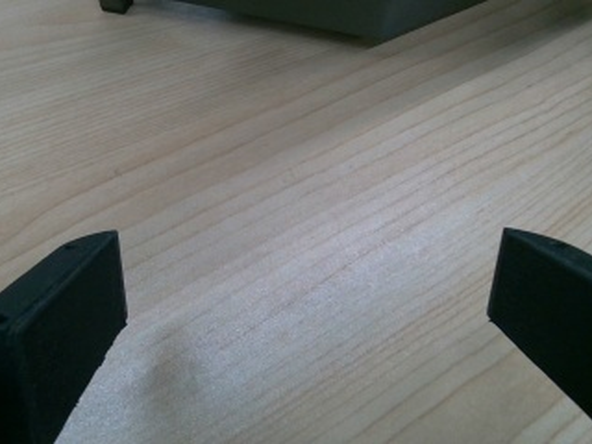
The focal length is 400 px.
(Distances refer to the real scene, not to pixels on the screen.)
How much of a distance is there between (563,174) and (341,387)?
112mm

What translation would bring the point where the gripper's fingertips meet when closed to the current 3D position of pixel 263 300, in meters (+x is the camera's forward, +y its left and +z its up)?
(-0.003, 0.009, -0.014)

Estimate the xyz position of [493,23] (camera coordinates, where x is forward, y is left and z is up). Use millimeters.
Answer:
(191, -89, 91)

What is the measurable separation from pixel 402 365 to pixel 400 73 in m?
0.114

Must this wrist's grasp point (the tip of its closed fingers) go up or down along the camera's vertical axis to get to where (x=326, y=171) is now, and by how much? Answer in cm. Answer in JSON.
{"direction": "up", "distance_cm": 2.5}

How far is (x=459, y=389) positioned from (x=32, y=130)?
154 millimetres

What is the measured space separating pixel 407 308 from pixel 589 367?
51mm

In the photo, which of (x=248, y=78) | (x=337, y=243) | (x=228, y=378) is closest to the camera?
(x=228, y=378)

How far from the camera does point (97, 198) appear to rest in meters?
0.120

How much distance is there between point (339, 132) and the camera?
14.6 centimetres

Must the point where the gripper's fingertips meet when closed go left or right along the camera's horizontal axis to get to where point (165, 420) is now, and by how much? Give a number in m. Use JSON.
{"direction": "left", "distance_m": 0.031}

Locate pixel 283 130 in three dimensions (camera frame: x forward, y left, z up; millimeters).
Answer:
(144, 5, 33)

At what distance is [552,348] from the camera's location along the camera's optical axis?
0.241ft

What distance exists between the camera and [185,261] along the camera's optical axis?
0.114 metres

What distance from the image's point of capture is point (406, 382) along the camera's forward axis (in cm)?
10.6

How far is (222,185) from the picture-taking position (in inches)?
5.07

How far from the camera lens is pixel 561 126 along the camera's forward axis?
0.161 m

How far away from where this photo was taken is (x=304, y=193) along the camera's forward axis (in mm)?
131

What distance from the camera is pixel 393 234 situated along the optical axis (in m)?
0.128

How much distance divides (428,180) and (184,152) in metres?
0.083

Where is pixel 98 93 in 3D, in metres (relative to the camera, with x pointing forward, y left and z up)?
(0.142, 0.073, 0.048)

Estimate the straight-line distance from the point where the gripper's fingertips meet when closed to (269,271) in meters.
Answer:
0.011

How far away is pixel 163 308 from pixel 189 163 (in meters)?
0.049

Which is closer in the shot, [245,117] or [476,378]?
[476,378]

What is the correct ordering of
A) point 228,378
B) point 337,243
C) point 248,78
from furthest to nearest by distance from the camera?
point 248,78, point 337,243, point 228,378

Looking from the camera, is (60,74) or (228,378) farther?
(60,74)

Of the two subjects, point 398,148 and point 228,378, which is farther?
point 398,148
